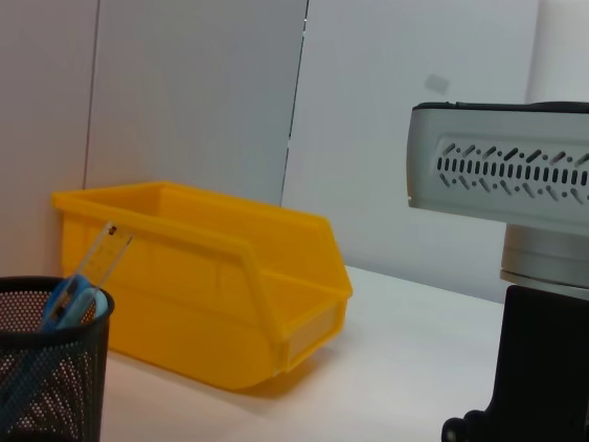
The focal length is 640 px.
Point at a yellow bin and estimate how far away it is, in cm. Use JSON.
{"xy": [228, 287], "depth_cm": 45.7}
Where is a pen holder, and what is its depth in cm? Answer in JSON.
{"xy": [52, 373], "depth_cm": 30.5}
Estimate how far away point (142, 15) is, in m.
0.568
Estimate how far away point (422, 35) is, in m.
0.829
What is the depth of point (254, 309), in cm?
45.0
